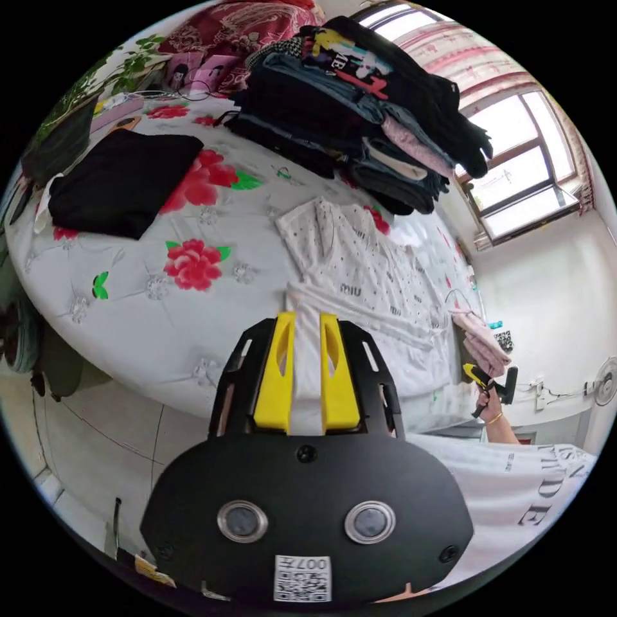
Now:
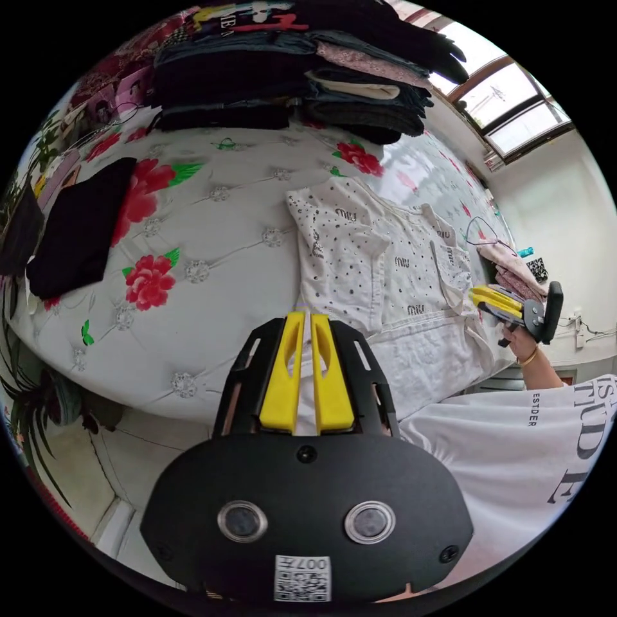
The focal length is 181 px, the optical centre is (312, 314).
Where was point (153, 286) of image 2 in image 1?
[198, 270]
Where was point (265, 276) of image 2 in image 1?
[298, 298]
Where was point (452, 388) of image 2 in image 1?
[420, 425]
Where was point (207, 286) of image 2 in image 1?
[250, 289]
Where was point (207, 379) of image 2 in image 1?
hidden
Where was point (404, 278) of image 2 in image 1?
[394, 327]
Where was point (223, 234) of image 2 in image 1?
[271, 251]
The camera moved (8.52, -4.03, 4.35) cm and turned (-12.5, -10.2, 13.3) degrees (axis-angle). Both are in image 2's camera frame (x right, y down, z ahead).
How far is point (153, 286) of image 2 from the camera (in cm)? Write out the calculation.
Same point in image 1: (198, 270)
Lens distortion: too large to triangulate
Estimated depth ≈ 19.6 cm
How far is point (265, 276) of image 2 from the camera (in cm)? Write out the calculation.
Same point in image 1: (298, 298)
Lens distortion: small
With the camera's turn undone = (298, 298) rotated by (12.5, 10.2, -13.3) degrees = (322, 257)
Parallax in x = 322 - 265 = 57 px
Pixels from centre = 322 - 312 = 10 px
Depth = (focal length * move right - pixels from centre * move ahead) / parallax = (181 * 8.52 - 10 * 4.35) / 57 = (1542.12 - 43.5) / 57 = 1498.62 / 57 = 26.3 cm
